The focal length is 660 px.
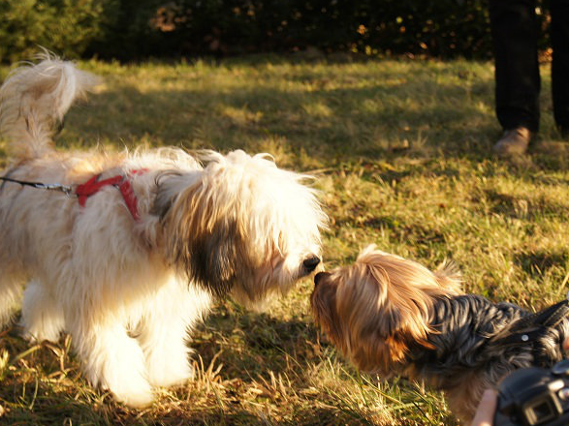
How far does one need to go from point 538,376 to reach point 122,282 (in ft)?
6.41

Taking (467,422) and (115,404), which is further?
(115,404)

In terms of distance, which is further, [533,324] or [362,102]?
[362,102]

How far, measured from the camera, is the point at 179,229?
2.65 metres

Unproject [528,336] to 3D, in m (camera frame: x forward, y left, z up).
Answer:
(2.28, -0.83, -0.42)

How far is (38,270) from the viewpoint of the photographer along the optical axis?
10.6ft

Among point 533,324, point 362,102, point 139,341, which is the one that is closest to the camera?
point 533,324

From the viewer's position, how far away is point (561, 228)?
429 cm

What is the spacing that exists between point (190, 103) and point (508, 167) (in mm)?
3905

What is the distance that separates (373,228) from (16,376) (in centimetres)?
244

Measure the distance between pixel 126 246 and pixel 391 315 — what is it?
1164mm

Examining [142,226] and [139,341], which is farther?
[139,341]

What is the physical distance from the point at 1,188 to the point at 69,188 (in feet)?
1.76

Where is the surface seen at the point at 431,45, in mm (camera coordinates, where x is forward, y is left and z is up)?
(10024, -2197, 2498)

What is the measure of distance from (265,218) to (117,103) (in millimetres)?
5887

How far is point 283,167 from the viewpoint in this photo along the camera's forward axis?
5.86 meters

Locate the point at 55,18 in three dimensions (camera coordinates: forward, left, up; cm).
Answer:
(1009, 352, 299)

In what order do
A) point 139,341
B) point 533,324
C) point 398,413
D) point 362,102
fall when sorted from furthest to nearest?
point 362,102 → point 139,341 → point 398,413 → point 533,324

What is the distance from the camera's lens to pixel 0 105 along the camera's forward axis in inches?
140

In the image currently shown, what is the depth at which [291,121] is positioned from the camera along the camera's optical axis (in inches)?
281

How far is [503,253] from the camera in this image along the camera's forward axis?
403cm

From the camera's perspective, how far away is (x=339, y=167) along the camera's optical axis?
574cm

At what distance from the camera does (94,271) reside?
282 centimetres
